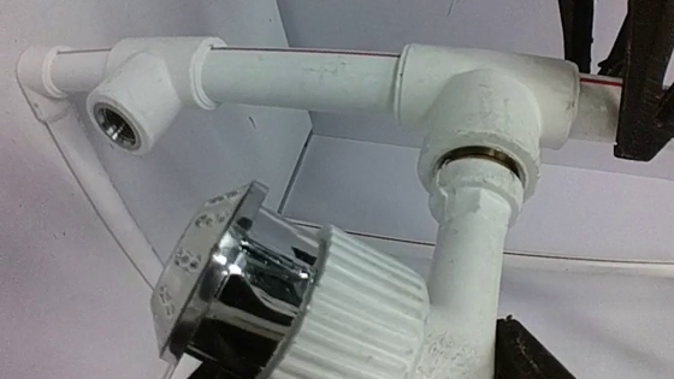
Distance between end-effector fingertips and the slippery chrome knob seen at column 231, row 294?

roughly 4.6 centimetres

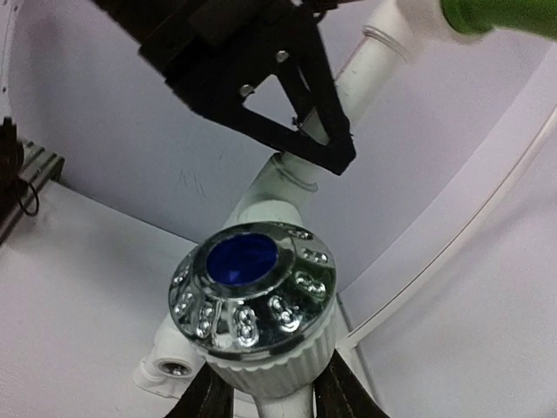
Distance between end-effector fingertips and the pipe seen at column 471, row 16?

roughly 14.6 centimetres

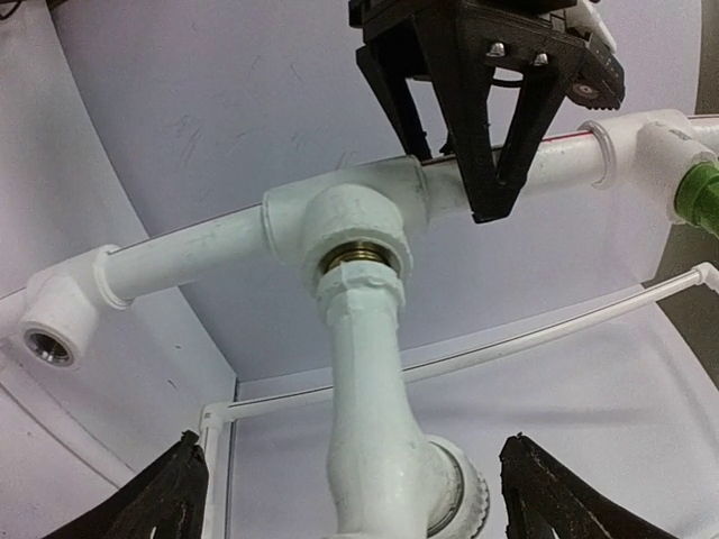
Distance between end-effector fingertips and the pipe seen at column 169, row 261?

roughly 11.8 centimetres

